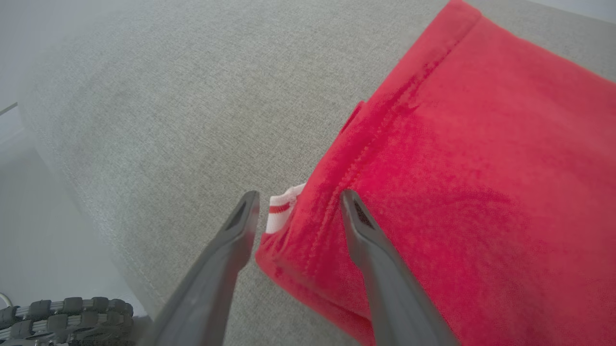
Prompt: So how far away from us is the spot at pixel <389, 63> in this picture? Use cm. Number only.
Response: 16.8

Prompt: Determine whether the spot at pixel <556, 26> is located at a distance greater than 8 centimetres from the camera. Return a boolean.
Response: True

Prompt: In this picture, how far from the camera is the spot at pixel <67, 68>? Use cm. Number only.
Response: 24.2

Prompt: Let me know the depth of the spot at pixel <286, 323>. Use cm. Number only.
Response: 11.5

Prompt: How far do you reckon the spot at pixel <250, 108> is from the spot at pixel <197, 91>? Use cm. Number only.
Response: 6.0

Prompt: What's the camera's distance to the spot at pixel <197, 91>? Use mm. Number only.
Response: 193

